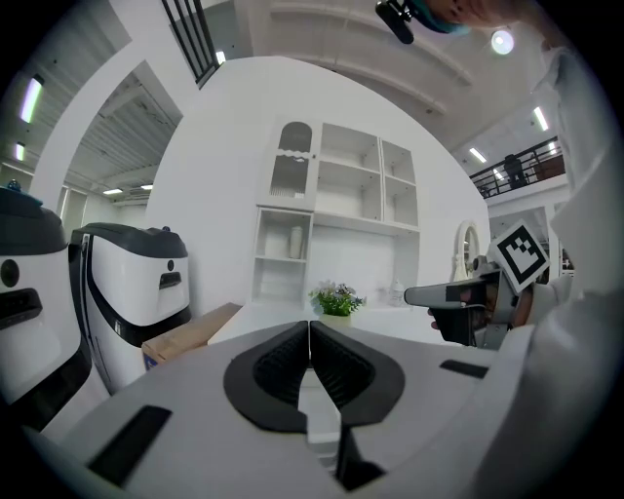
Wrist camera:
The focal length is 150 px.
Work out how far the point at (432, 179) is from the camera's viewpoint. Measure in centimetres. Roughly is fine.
Roughly 113 centimetres
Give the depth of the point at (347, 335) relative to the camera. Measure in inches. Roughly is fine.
Roughly 3 inches
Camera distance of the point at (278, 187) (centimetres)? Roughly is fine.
Roughly 71 centimetres
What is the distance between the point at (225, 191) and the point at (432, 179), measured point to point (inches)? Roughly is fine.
Roughly 73 inches
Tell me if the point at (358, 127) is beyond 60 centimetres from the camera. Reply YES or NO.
YES
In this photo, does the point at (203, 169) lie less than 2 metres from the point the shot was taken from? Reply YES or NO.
YES
